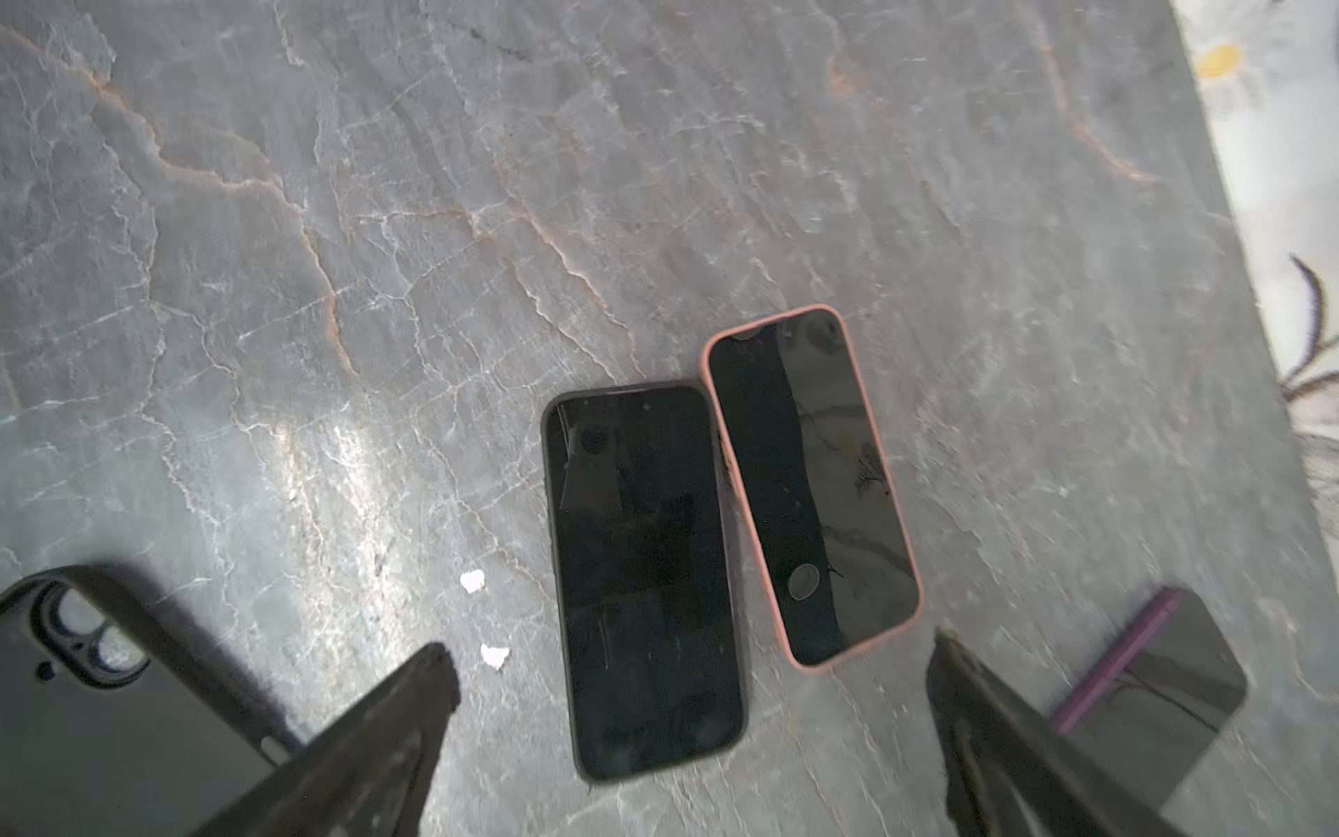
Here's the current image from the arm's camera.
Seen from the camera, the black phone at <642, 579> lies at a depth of 20.0 cm.
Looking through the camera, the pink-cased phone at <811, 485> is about 21.9 cm away.
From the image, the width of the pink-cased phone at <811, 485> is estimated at 7.2 cm.
